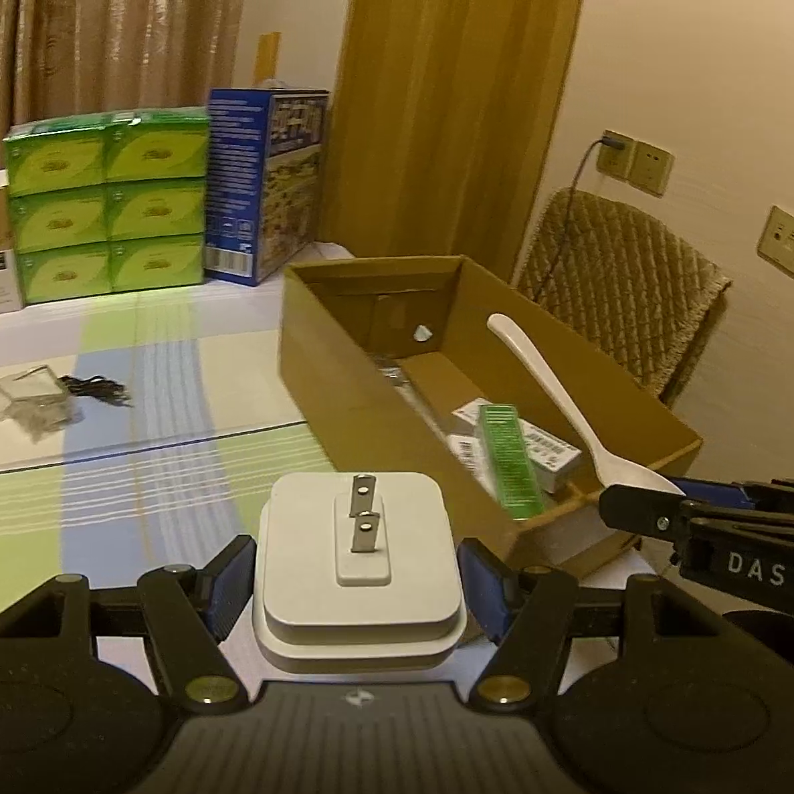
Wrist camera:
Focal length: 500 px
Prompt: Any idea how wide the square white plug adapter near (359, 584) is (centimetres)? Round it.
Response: roughly 5 centimetres

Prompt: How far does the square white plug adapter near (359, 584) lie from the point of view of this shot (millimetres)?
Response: roughly 124 millimetres

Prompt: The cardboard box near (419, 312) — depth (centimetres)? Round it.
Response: roughly 56 centimetres

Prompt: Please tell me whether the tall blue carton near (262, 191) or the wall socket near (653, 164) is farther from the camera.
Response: the wall socket

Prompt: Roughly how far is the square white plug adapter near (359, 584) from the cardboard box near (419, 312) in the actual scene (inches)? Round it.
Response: roughly 18 inches

